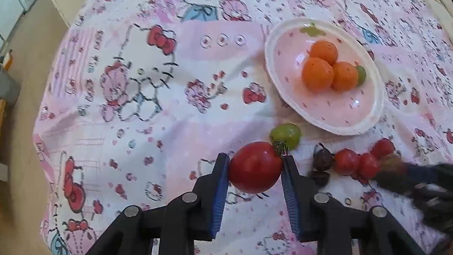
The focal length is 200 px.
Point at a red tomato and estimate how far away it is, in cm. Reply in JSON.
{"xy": [255, 165], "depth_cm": 10.2}
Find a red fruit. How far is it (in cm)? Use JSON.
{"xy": [346, 158], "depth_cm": 20.7}
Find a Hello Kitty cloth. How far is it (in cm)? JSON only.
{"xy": [157, 83], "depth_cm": 21.4}
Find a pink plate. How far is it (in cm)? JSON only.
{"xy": [351, 112], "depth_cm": 26.0}
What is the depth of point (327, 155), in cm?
21.1
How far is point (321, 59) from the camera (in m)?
0.237
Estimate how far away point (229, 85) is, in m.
0.231
